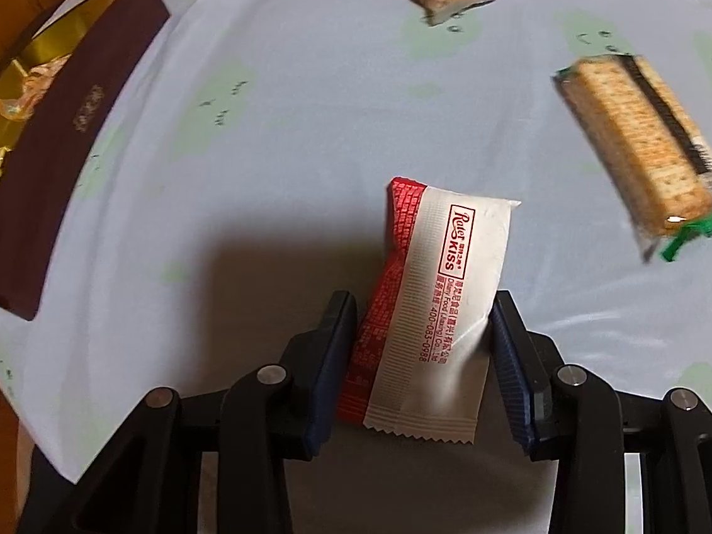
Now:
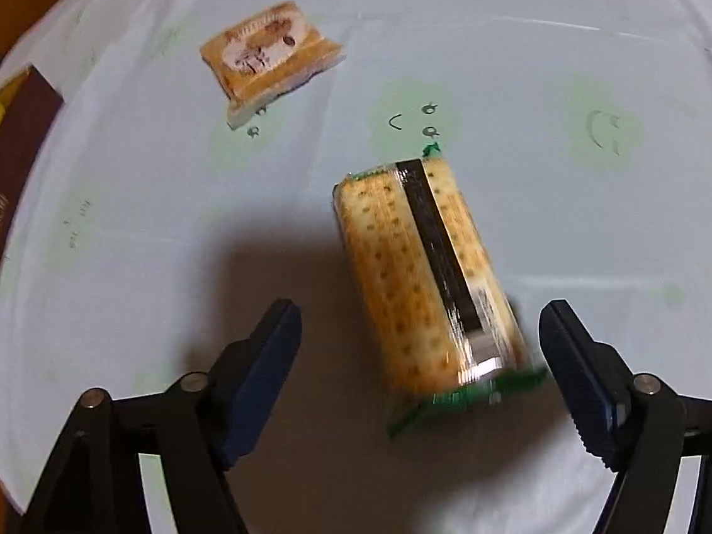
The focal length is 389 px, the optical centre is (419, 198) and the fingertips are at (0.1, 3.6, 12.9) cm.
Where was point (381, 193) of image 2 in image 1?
[611, 73]
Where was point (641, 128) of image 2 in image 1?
out of view
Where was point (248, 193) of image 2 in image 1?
[468, 72]
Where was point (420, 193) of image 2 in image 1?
[637, 77]
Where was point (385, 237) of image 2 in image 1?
[626, 102]
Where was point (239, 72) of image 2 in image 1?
out of view
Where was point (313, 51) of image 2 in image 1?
out of view
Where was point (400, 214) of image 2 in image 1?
[631, 88]
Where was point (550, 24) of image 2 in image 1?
out of view
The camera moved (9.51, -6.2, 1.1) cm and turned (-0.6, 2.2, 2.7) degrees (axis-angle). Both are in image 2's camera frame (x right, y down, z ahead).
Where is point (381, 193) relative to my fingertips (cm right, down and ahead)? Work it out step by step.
In image 1: (611, 73)
Lens distortion: too large to triangulate
Depth by eye ≈ 15.0 cm
Right of the camera = (x − centre x) × depth ÷ focal length = (381 − 419) × 15.0 ÷ 389 = -1.5 cm
Down from the camera = (y − centre y) × depth ÷ focal length = (193 − 198) × 15.0 ÷ 389 = -0.2 cm
From the fingertips = (right, down, depth) − fingertips = (-1.5, -0.2, 15.0) − (0.1, 3.6, 12.9) = (-1.6, -3.8, 2.1) cm
Between the fingers? no
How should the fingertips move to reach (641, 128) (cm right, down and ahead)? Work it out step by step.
In image 1: out of view, so can't triangulate
Depth by eye ≈ 18.2 cm
Right of the camera ≈ 11.9 cm
Down from the camera ≈ -3.7 cm
From the fingertips = (right, down, depth) − fingertips = (11.9, -3.7, 18.2) − (0.1, 3.6, 12.9) = (11.8, -7.3, 5.3) cm
Between the fingers? no
